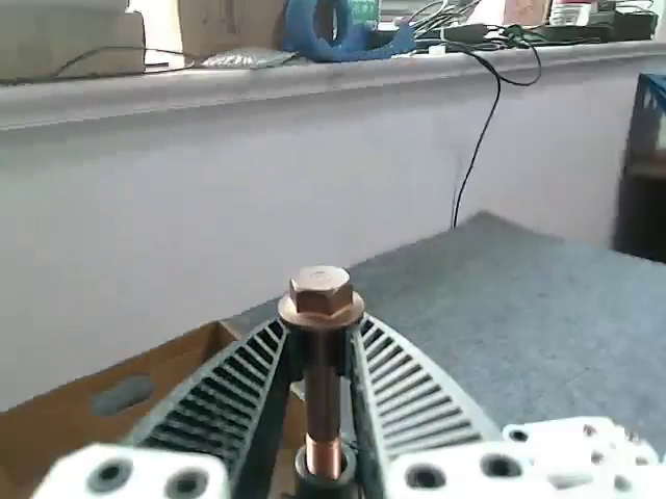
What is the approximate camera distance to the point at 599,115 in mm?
890

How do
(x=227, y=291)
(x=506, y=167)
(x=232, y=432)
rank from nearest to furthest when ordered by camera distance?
(x=232, y=432)
(x=227, y=291)
(x=506, y=167)

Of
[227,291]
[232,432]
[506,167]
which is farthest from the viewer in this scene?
[506,167]

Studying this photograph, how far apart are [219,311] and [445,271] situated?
0.278 metres

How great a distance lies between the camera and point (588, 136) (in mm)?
892

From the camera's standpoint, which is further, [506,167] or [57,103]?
[506,167]

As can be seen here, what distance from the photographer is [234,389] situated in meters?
0.092

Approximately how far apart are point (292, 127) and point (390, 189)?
184 millimetres

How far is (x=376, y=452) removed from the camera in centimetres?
7.9

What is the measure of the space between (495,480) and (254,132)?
1.536ft

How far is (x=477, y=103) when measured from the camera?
0.701 meters

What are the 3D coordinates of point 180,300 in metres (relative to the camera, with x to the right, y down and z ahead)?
(-0.156, 0.062, 0.513)

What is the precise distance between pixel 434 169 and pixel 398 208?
0.085 m

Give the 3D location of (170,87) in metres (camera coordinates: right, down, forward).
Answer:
(-0.141, -0.142, 0.431)

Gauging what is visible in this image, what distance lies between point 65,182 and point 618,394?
1.618ft

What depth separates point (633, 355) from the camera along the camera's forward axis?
0.431 meters

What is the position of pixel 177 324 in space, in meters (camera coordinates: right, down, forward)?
(-0.161, 0.089, 0.518)

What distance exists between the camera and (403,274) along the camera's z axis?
1.896ft

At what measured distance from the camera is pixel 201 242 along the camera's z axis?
506 millimetres

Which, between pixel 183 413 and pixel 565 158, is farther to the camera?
pixel 565 158

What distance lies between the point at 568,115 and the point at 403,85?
397 mm

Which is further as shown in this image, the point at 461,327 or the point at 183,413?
the point at 461,327

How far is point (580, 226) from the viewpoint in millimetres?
977
